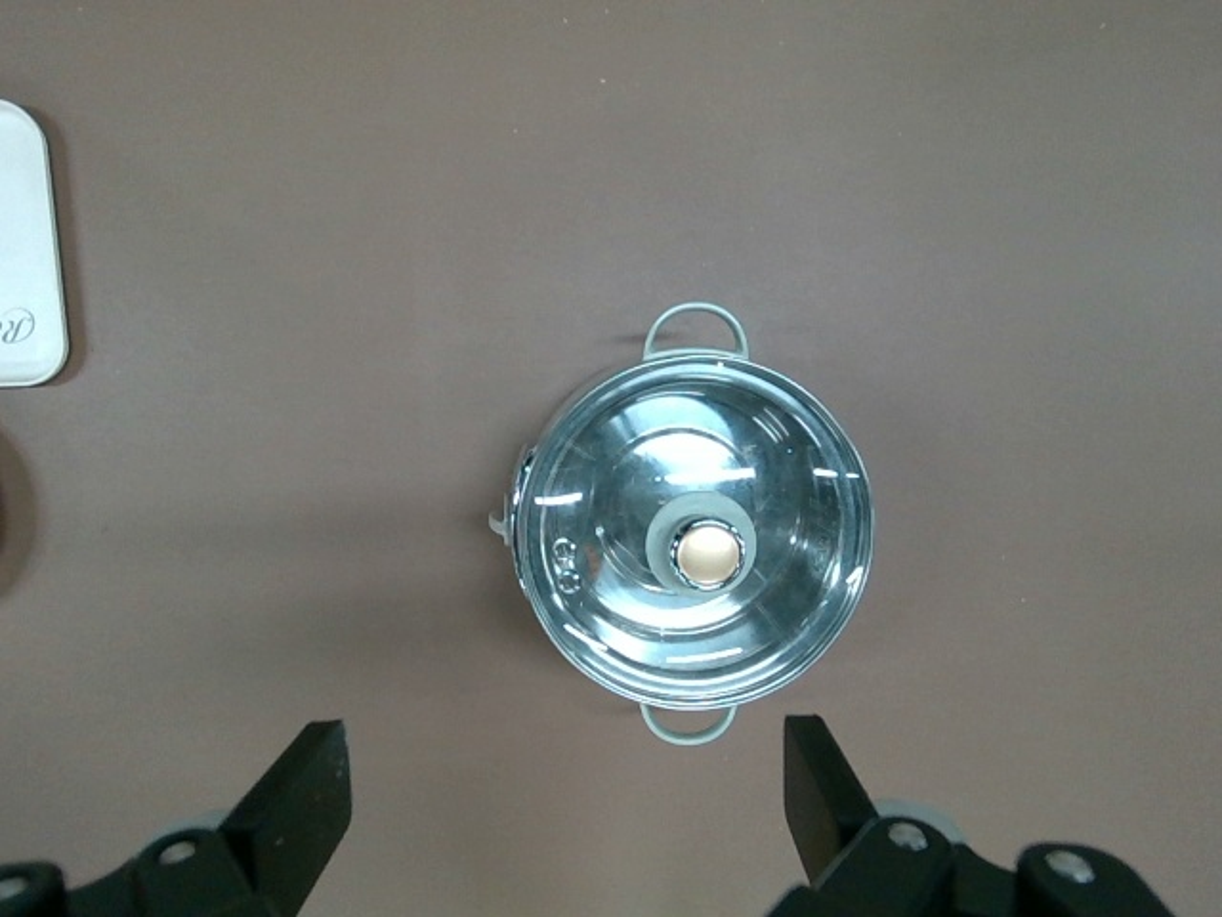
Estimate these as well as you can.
the lidded pot width estimate: 9.6 inches
the lidded pot depth value: 17.6 inches
